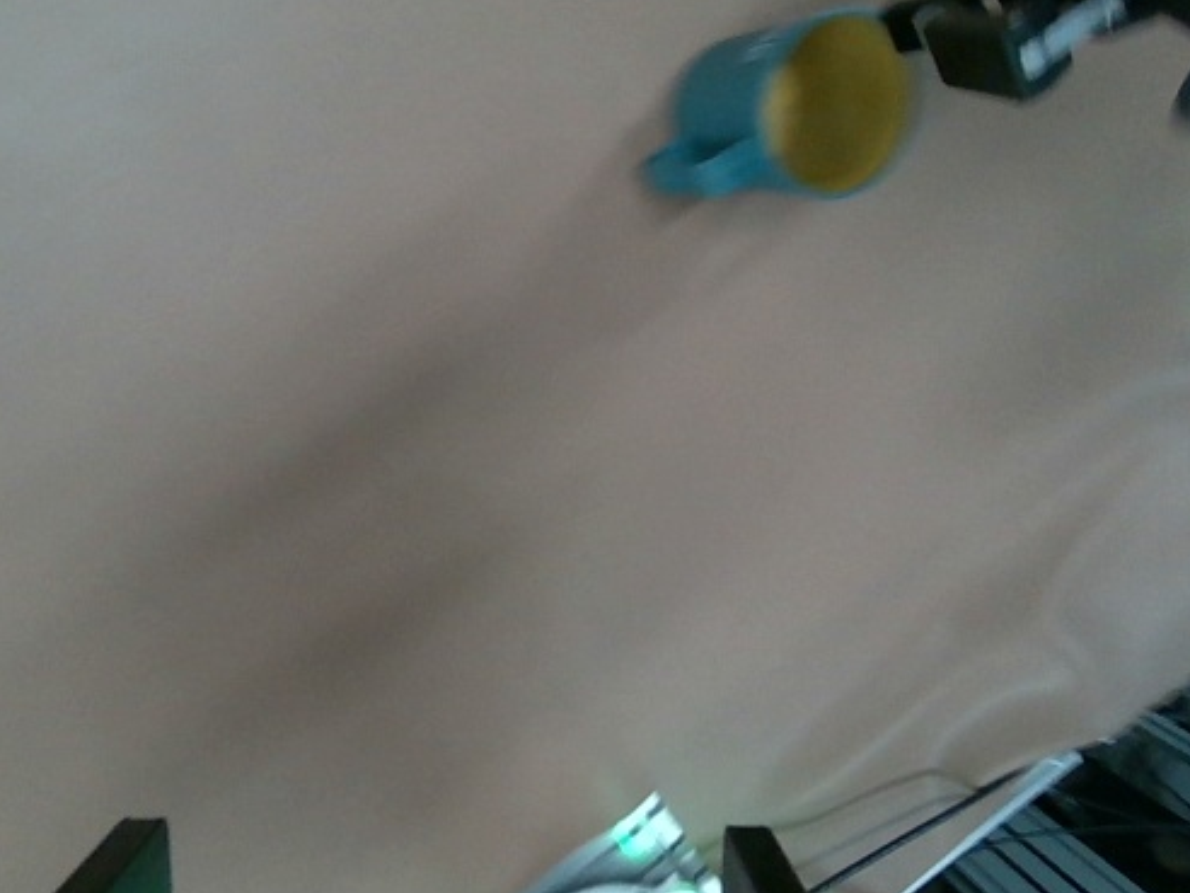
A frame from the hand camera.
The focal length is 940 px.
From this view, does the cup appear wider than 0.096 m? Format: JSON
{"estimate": false}

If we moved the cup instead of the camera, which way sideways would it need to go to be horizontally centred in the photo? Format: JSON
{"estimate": "left"}

